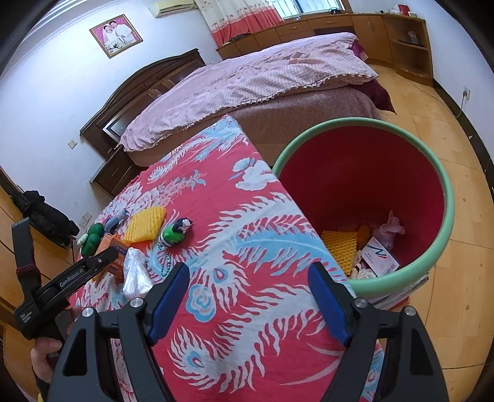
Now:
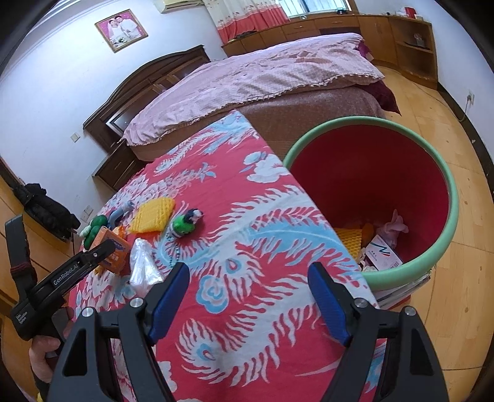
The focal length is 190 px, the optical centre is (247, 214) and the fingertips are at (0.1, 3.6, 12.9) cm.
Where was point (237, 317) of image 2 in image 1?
[224, 326]
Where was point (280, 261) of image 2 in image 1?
[266, 271]
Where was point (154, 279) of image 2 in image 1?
[146, 288]
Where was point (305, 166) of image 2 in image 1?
[298, 169]
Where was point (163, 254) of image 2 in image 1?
[155, 262]
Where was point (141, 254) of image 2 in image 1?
[134, 263]
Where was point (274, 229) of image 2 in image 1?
[260, 238]
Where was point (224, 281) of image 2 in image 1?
[212, 290]
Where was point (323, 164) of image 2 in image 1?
[315, 168]
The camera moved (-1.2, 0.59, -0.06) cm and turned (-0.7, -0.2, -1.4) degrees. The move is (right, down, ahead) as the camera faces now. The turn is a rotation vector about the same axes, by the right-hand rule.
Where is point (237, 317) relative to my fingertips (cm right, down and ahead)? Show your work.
In image 1: (224, 326)
Lens distortion: too large to triangulate
Depth by eye: about 13.2 cm
Right of the camera: about -0.8 cm
Down from the camera: about 8.0 cm
Offset = (right, down, depth) - fingertips = (-0.8, 8.0, 13.2) - (0.1, 3.6, 12.9) = (-0.9, 4.4, 0.3) cm
Between the fingers? no
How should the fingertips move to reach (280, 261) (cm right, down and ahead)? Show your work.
In image 1: (266, 271)
Lens distortion: small
Corrected for the turn = (266, 271) rotated by (0.7, 0.2, 1.4) degrees = (265, 269)
Shift in x = 265 - 280 = -15 px
Pixels from centre = 265 - 247 = 18 px
Depth = (focal length * move right - pixels from centre * move ahead) / shift = (190 * (-1.2) - 18 * (-0.06)) / (-15) = (-228 - (-1.08)) / (-15) = -226.92 / (-15) = 15.1 cm
Right of the camera = (x - centre x) * depth / focal length = (280 - 247) * 15.1 / 190 = 2.6 cm
Down from the camera = (y - centre y) * depth / focal length = (261 - 214) * 15.1 / 190 = 3.7 cm
Offset = (right, down, depth) - fingertips = (2.6, 3.7, 15.1) - (0.1, 3.6, 12.9) = (2.5, 0.1, 2.2) cm
Between the fingers? no
